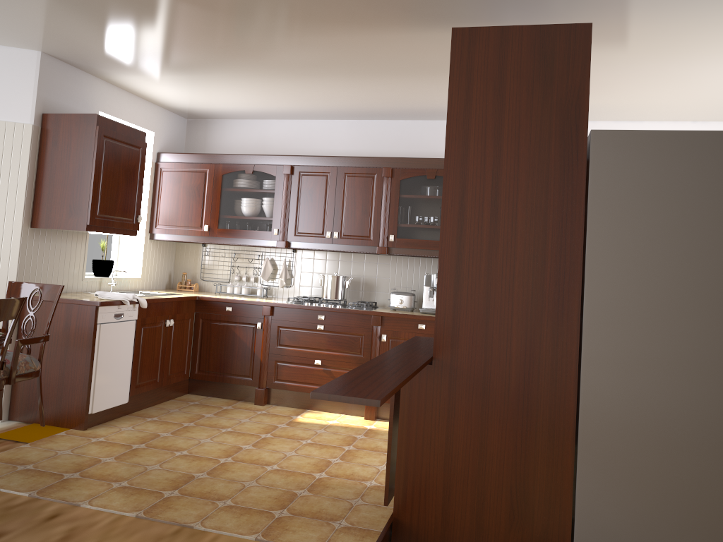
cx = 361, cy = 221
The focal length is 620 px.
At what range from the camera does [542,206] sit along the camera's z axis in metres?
2.50

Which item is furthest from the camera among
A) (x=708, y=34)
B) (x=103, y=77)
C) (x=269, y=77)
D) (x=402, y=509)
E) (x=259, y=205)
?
(x=259, y=205)

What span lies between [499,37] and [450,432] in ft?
5.37

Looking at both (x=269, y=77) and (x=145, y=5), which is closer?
(x=145, y=5)

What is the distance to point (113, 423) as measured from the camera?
4143 millimetres

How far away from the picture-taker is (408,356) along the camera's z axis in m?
2.53

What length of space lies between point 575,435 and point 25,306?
11.5ft

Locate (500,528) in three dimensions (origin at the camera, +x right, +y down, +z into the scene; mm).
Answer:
(542, 1200, 2438)

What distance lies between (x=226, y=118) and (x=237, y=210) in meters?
1.06

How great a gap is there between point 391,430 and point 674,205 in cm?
147

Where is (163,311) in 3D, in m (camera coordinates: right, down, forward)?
(-1.50, 0.68, 4.72)

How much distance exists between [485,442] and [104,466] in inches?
81.7

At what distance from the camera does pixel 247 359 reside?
16.5 feet

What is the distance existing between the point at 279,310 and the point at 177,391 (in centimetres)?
104

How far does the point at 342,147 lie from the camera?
5583 mm

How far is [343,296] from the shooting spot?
5.11m

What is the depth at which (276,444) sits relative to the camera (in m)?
3.90

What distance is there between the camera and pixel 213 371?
508cm

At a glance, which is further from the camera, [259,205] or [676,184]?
[259,205]

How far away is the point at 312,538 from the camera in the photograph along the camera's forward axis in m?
2.61

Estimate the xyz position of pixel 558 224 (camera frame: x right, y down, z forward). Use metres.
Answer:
(0.78, 0.01, 2.48)

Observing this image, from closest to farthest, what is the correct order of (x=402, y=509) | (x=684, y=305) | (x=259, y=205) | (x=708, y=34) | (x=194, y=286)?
(x=684, y=305) < (x=402, y=509) < (x=708, y=34) < (x=259, y=205) < (x=194, y=286)

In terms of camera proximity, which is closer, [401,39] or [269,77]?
[401,39]
